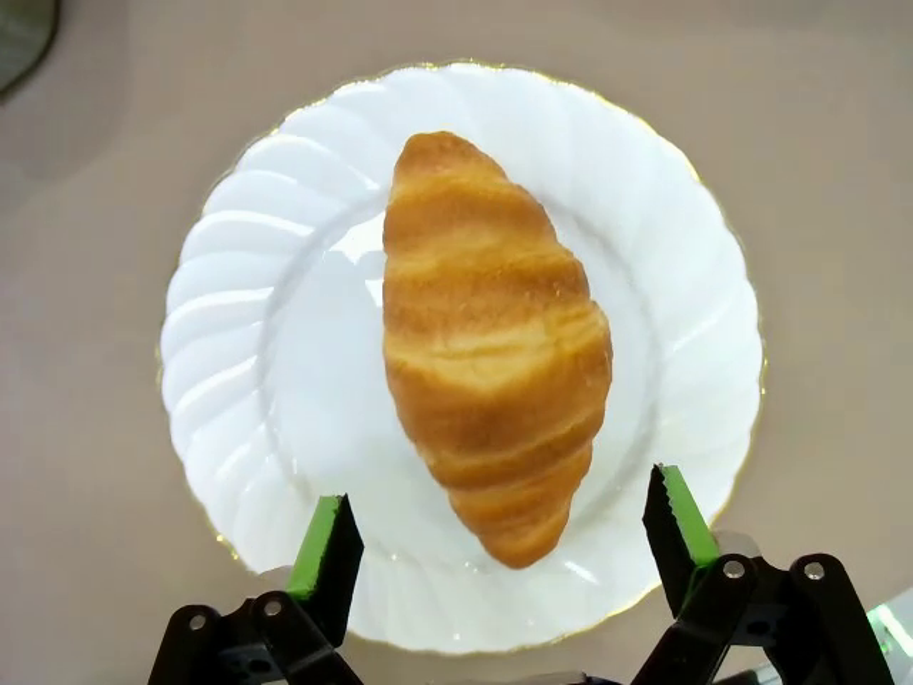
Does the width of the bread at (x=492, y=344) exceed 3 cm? yes
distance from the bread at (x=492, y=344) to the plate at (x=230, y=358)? 10.2 cm
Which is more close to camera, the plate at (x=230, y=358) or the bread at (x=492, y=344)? the bread
